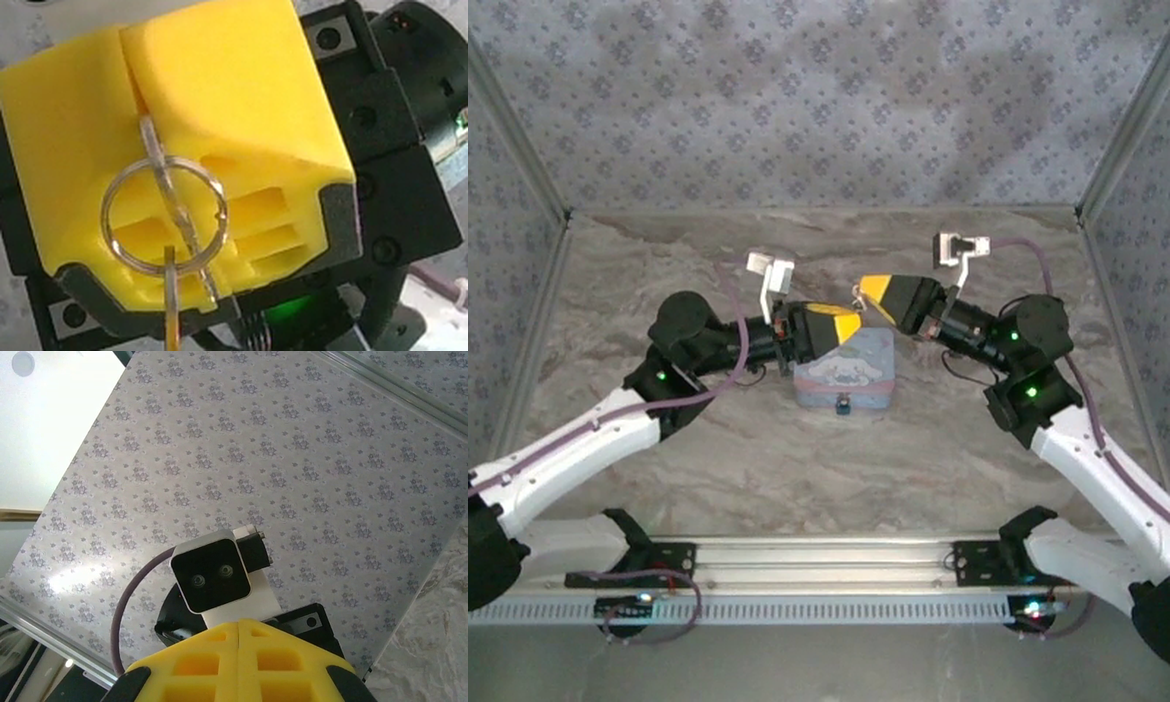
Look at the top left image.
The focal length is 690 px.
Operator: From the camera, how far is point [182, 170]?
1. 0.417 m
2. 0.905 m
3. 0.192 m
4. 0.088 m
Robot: 4
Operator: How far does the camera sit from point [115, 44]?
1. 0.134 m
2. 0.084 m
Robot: 2
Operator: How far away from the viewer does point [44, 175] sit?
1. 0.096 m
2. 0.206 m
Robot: 1
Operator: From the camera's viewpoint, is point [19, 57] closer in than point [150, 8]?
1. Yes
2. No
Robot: 2
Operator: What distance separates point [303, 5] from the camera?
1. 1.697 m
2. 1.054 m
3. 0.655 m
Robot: 3
